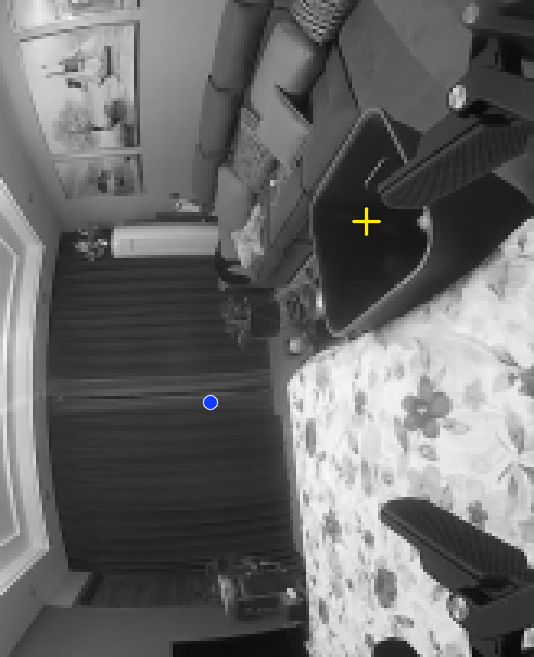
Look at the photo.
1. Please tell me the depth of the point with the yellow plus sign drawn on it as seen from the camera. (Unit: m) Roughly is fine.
0.5 m
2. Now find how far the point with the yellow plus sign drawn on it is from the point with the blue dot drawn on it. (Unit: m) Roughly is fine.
3.1 m
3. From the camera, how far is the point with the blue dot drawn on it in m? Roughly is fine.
3.4 m
